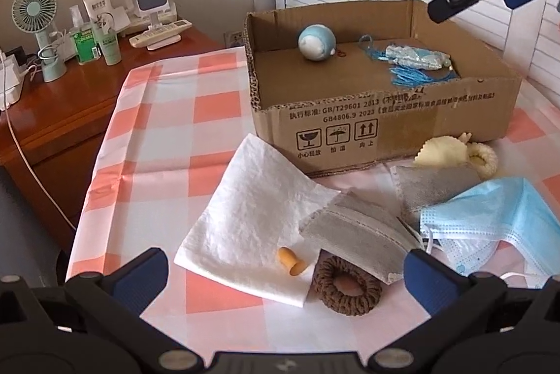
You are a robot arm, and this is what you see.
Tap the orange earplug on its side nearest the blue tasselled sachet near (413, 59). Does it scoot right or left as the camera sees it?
Left.
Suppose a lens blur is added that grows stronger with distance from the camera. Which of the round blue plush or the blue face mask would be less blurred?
The blue face mask.
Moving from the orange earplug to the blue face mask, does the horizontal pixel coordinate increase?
Yes.
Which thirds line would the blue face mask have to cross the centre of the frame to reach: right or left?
Left.
